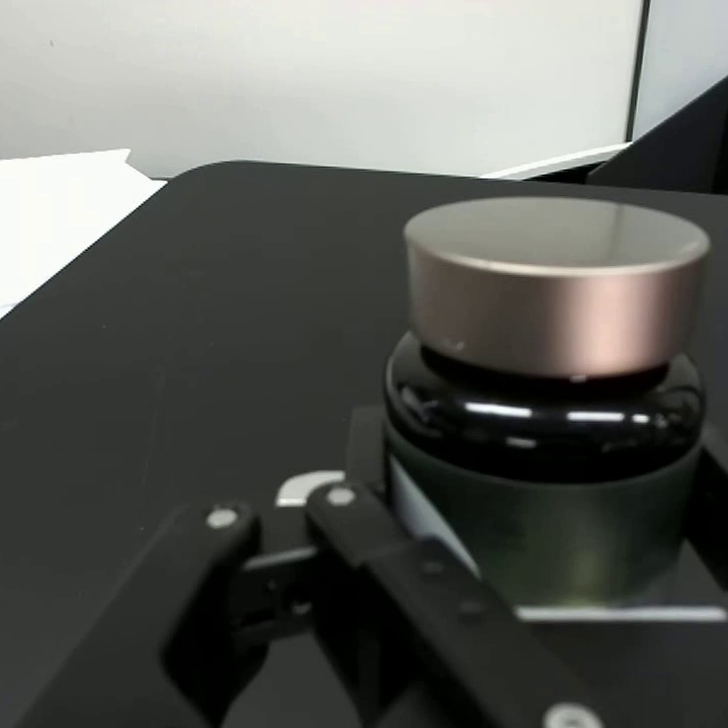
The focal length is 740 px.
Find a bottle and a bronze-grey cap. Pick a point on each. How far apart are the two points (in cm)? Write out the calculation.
Bottle: at (541, 385), depth ~ 12.8 cm
Bronze-grey cap: at (555, 279), depth ~ 11.8 cm
Gap in the image plane ~ 1.7 cm
Depth gap = 12.8 - 11.8 = 1.0 cm
Distance = sqrt(gap in the image plane**2 + depth gap**2) = sqrt(1.7**2 + 1.0**2) = 2.0 cm
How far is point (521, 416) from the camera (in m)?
0.125
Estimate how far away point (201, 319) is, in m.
0.484
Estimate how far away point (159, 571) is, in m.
0.102
